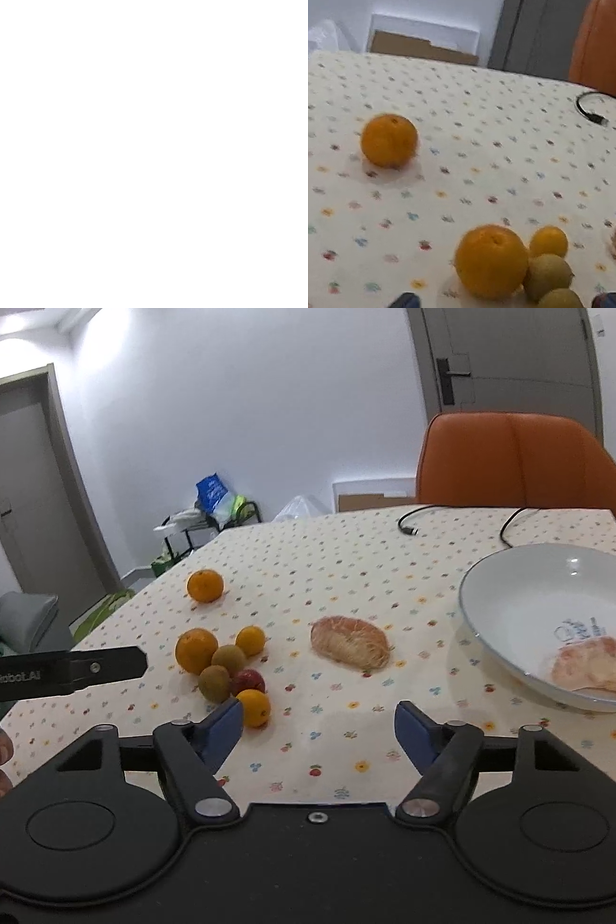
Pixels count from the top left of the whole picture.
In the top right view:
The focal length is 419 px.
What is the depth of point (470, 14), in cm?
157.9
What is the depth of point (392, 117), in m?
0.29
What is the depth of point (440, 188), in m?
0.29
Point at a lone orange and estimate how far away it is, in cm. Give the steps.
Pixel: (389, 140)
Endpoints: (389, 113), (389, 169)
Apparent size = 169 - 113 = 56 px
Physical size ~ 4.0 cm
Distance from the camera = focal length * physical size / apparent size = 419 * 4.0 / 56 = 29.9 cm
